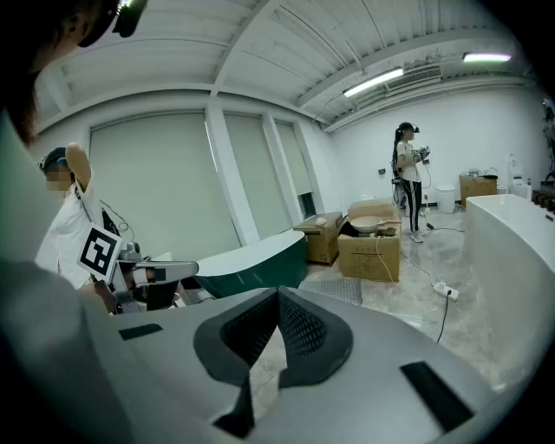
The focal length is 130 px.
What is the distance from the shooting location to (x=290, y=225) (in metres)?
2.230

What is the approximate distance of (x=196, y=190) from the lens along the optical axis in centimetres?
136.8

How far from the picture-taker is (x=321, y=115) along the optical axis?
9.061 ft

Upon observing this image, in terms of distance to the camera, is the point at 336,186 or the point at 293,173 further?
the point at 336,186

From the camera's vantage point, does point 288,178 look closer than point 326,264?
No

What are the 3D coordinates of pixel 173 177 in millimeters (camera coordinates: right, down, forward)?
(-1177, -523, 1200)

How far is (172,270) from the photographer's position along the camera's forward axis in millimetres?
161

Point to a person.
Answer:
(408, 178)

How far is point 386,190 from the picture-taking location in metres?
2.752

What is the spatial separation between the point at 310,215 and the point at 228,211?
182.7 centimetres

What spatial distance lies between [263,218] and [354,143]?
3242 mm

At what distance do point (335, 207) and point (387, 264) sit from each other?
2.264 meters

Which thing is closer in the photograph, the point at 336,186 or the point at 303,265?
the point at 303,265

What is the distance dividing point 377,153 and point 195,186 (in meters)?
3.912

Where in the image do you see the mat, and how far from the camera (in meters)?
(334,288), 1.163 meters

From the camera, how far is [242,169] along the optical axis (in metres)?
1.710

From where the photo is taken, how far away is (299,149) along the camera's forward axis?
2.586 meters

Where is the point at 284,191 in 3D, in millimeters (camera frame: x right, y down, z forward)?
(104, -551, 2177)

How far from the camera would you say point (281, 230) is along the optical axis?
208.7cm
